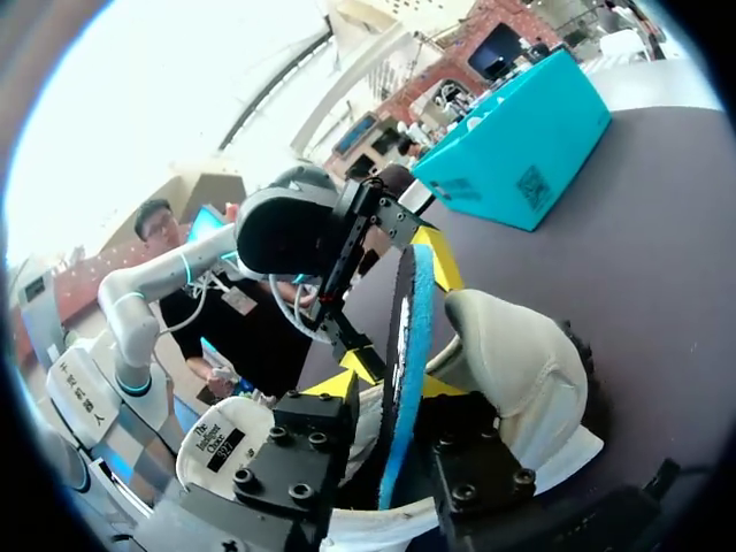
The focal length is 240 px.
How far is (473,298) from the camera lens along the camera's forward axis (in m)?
0.089

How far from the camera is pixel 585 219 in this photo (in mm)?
184

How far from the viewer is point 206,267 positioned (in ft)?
1.727

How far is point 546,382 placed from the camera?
0.070m

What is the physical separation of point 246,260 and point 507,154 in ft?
0.921

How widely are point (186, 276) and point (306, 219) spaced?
1.753 ft

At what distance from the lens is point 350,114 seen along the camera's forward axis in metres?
5.748

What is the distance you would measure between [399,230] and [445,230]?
15.68 inches

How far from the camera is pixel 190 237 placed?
1.282m

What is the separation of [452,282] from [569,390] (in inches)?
3.22

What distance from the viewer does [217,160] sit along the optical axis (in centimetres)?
499.3

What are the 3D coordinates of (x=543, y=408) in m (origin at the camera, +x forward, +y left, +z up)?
(0.070, -0.062, -0.049)

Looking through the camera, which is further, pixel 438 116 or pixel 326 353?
pixel 438 116

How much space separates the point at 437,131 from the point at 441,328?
5.639 m

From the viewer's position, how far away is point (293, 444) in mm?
60

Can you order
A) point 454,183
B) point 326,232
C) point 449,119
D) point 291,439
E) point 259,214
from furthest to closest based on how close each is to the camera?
point 449,119 > point 454,183 > point 326,232 > point 259,214 > point 291,439

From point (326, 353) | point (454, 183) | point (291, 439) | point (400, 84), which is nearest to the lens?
point (291, 439)

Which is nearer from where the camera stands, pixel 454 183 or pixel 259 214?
pixel 259 214

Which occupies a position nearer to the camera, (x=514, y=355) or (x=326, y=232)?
(x=514, y=355)

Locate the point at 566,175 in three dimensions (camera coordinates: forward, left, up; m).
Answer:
(0.226, -0.235, 0.139)

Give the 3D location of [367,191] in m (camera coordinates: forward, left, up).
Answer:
(0.159, 0.012, 0.063)

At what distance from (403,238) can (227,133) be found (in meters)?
7.941

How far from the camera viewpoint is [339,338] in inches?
7.57
